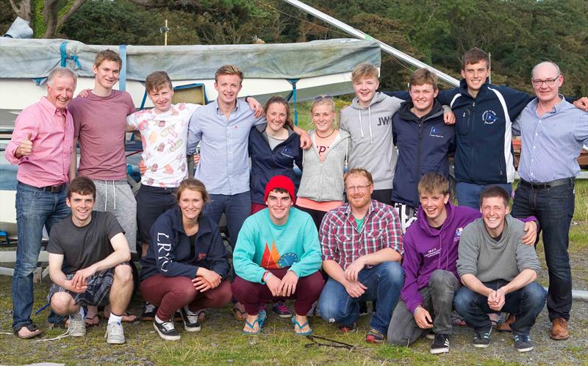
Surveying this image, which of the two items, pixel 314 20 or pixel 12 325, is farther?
pixel 314 20

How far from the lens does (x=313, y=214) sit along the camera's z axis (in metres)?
5.55

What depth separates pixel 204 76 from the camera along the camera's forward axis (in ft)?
21.2

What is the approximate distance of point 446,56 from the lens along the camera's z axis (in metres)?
37.7

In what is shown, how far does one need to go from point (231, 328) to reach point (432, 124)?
2246 mm

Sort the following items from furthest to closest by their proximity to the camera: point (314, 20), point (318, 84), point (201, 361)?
point (314, 20)
point (318, 84)
point (201, 361)

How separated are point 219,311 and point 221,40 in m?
21.7

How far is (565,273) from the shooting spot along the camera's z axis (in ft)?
16.4

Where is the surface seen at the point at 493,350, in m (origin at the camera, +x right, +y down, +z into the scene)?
(1.38, 1.16, 4.76)

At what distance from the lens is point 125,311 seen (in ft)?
18.2

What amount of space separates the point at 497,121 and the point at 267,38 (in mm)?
27911

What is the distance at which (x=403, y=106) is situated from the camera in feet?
18.3

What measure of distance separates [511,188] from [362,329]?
158 centimetres

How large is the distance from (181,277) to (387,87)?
3153 centimetres

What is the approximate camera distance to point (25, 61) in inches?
242

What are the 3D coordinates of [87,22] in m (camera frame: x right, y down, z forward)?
(-8.12, -6.32, 27.05)

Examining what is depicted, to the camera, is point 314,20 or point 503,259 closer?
point 503,259

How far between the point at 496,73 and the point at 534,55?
4013 mm

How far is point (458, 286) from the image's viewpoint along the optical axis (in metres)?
4.82

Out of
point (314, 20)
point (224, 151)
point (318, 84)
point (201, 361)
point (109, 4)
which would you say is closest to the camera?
point (201, 361)

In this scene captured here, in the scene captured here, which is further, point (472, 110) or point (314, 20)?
point (314, 20)

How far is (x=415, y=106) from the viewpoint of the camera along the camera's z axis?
5453mm

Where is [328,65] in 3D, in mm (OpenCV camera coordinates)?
(342, -1149, 6734)
